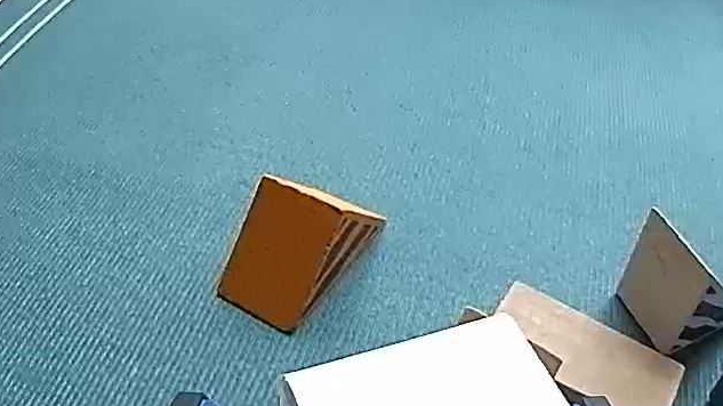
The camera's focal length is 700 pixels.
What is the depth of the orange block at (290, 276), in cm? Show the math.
Physical size ≈ 4.4 cm
Opposite edges: (270, 324), (325, 193)
Apparent size = √((325 − 270)² + (324 − 193)²) = 142 px
Distance from the camera = focal length × physical size ÷ apparent size = 700 × 4.4 ÷ 142 = 21.7 cm
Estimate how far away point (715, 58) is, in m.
0.359
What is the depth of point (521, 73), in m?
0.326
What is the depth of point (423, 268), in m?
0.234
